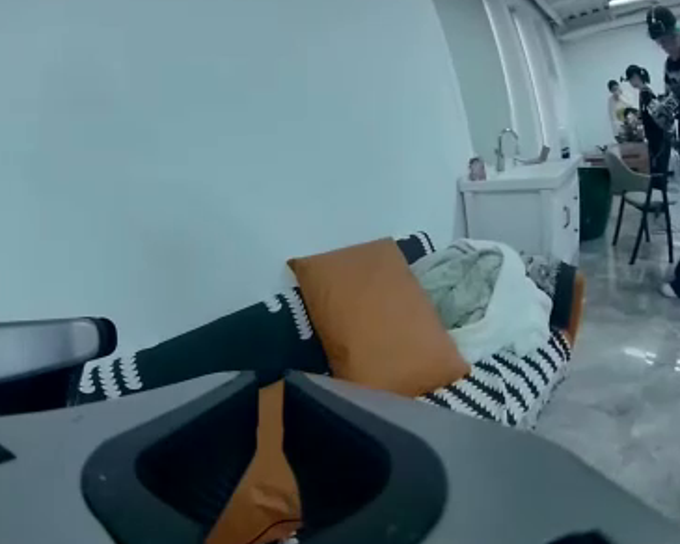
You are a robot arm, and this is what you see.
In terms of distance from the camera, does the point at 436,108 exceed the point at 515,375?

Yes

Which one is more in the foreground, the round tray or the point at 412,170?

I don't see any round tray in this image.

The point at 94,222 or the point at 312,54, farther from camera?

The point at 312,54

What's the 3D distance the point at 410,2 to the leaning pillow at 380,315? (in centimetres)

Approx. 163.1 centimetres

